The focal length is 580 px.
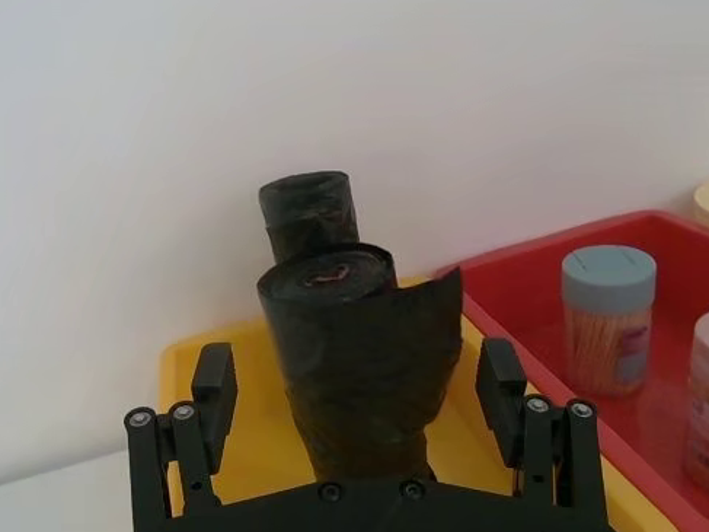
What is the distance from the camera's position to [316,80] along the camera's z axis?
0.334 metres

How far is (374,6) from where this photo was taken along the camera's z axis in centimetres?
33.2

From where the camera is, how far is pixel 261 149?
1.095ft

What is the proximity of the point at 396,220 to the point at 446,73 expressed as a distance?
0.308 ft

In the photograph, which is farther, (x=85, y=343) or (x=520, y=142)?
(x=520, y=142)

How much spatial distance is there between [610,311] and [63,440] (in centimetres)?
34.8

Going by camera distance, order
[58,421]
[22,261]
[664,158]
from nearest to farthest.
[22,261] < [58,421] < [664,158]

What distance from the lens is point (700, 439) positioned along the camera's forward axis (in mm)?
276

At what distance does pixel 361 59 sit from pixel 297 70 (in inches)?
1.52

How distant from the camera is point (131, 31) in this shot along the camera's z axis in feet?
0.974

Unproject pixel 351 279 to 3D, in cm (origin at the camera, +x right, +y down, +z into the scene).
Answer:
(-0.1, 0.5, 19.0)

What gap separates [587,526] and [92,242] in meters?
0.291

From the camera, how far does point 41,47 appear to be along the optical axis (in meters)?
0.286

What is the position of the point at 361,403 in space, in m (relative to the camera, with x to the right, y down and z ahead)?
(0.002, 0.047, 0.193)

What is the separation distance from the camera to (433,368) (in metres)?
0.195

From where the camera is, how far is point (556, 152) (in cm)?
39.8

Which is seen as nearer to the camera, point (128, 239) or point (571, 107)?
point (128, 239)

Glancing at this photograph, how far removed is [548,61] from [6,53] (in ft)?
1.021

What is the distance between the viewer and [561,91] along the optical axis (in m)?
0.385

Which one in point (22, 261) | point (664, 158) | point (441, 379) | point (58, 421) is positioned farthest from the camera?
point (664, 158)

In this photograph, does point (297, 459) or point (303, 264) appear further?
point (297, 459)

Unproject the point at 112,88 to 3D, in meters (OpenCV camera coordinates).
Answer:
(-0.127, -0.093, 0.301)

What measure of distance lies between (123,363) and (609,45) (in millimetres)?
375
